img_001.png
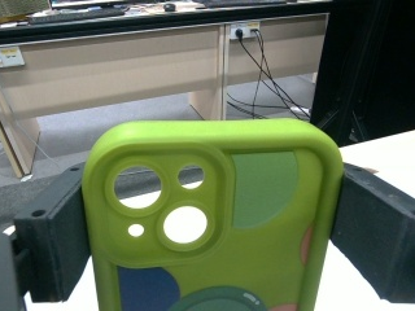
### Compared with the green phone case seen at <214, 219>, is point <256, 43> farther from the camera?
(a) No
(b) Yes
b

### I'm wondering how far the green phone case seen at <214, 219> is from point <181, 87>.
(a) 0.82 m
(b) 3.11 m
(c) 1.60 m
c

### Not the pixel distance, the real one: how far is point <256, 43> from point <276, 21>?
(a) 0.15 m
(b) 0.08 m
a

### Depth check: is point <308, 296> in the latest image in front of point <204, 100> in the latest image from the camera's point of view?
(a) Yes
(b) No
a

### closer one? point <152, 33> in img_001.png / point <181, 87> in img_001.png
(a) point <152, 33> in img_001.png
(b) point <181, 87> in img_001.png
a

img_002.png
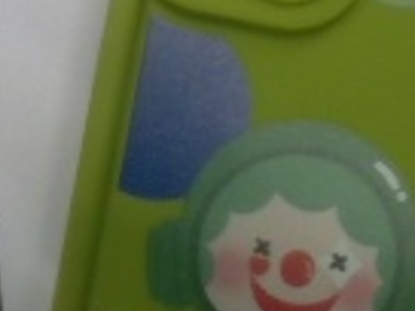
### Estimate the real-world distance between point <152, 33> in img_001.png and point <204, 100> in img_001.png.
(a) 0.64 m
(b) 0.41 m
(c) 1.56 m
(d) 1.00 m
a

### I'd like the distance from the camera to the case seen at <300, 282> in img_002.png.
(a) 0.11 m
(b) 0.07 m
a

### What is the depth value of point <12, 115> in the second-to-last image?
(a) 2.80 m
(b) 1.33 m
b

